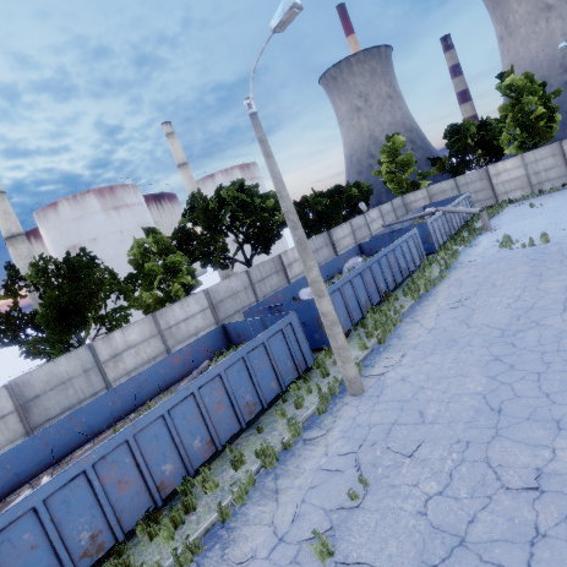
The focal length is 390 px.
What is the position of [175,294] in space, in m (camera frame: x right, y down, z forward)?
(-6.18, 0.57, 23.08)

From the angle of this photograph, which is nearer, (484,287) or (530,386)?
(530,386)

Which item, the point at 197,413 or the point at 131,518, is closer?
the point at 131,518

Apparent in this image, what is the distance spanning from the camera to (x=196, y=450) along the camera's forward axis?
1086 centimetres

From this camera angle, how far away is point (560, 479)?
641 centimetres

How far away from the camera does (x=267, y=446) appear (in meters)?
10.4

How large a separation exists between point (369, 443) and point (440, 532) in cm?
286

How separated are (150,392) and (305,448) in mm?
7004

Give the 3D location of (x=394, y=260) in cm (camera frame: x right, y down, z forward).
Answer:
(610, -131, 2104)

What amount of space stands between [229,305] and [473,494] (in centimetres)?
1583

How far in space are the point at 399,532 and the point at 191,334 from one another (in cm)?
1430

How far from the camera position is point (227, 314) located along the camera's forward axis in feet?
69.0

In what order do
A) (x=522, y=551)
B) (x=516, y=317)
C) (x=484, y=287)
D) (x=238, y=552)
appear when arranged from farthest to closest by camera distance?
(x=484, y=287), (x=516, y=317), (x=238, y=552), (x=522, y=551)

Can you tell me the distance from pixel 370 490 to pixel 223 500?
3.60 m

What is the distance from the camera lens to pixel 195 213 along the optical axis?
27.1m

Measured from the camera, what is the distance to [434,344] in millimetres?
12857

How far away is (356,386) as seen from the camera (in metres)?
11.5

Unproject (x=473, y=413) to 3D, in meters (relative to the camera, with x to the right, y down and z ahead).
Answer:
(4.29, 2.90, 8.83)

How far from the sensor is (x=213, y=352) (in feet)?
55.3

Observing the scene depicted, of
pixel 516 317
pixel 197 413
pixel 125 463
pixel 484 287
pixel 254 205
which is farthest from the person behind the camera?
pixel 254 205

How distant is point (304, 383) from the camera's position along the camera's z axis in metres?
13.9

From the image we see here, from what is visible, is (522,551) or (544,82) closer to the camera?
(522,551)

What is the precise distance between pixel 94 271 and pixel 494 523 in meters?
18.1
